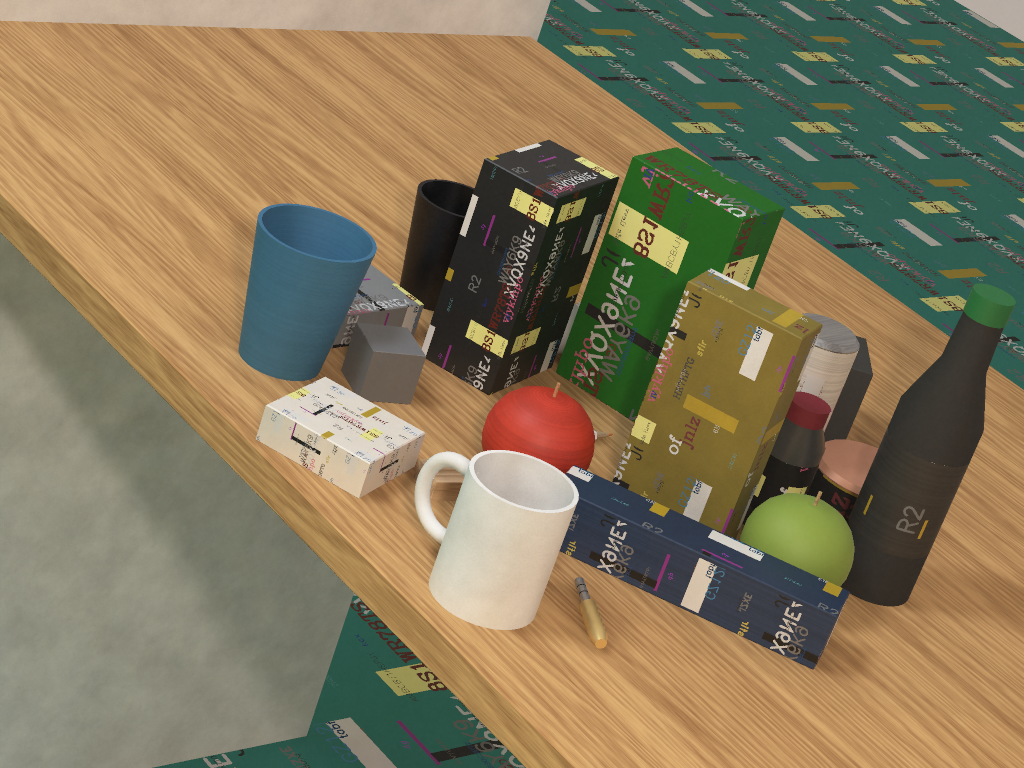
The z-distance from the camera to the block located at [383, 363] is 1.73 metres.
The estimated distance from the block located at [383, 363] to the box located at [716, 401] is 0.24 metres.
The box located at [716, 401] appears at a camera distance of 1.66 metres.
The range from the camera to the point at [936, 462] is 1.66 metres.
From the lens, the cup located at [300, 288] is about 1.69 metres away.
The straight-line distance between the cup located at [300, 288] and the point at [454, 325] is 0.16 metres.
